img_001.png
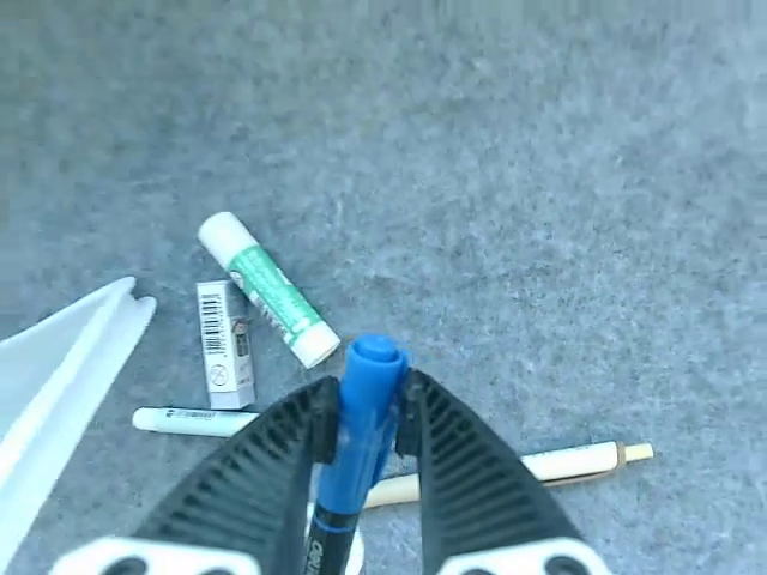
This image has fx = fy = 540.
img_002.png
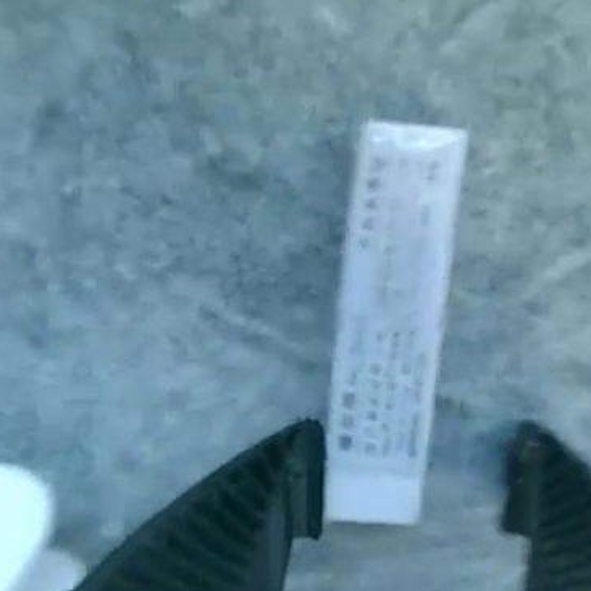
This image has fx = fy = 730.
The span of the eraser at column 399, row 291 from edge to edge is 1.8 centimetres.
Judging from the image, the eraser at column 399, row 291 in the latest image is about 6.8 centimetres long.
